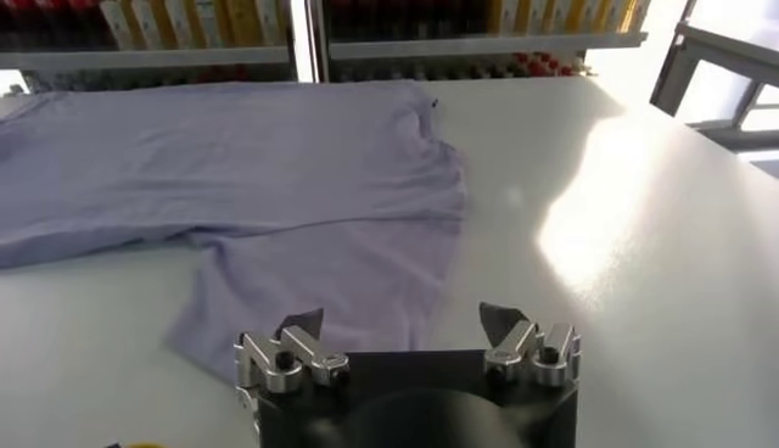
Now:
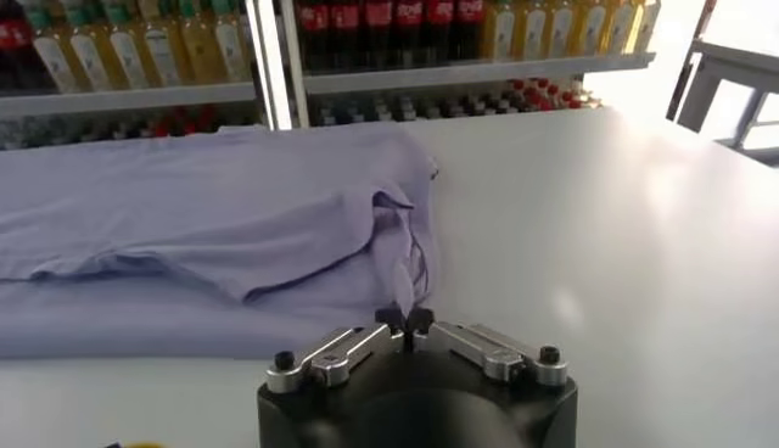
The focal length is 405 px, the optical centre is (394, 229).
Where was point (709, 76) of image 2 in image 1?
[688, 56]
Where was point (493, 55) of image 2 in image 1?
[499, 30]
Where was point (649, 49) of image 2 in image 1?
[642, 29]
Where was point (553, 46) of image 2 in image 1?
[554, 24]
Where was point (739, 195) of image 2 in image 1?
[652, 139]
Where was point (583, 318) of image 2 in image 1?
[522, 199]
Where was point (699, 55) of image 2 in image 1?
[681, 36]
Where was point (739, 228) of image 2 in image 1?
[642, 158]
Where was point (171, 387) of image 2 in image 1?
[276, 219]
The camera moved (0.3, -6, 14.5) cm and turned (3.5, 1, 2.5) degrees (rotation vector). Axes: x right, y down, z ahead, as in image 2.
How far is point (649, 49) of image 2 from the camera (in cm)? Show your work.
In image 1: (642, 29)
Lens distortion: small
With the camera's turn undone = (642, 29) rotated by (-3.5, -1, -2.5) degrees = (618, 51)
Shift in x = 618 - 649 = -31 px
Pixels from centre = 618 - 394 = 224 px
Depth = (focal length · move right - pixels from centre · move ahead) / shift = (405 · 0.3 - 224 · 14.5) / (-31) = (121.5 - 3248) / (-31) = -3126.5 / (-31) = 100.9 cm
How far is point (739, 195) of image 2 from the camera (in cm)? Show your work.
In image 1: (652, 139)
Lens distortion: small
With the camera's turn undone = (652, 139) rotated by (-3.5, -1, -2.5) degrees = (636, 155)
Shift in x = 636 - 739 = -103 px
Pixels from centre = 636 - 394 = 242 px
Depth = (focal length · move right - pixels from centre · move ahead) / shift = (405 · 0.3 - 242 · 14.5) / (-103) = (121.5 - 3509) / (-103) = -3387.5 / (-103) = 32.9 cm
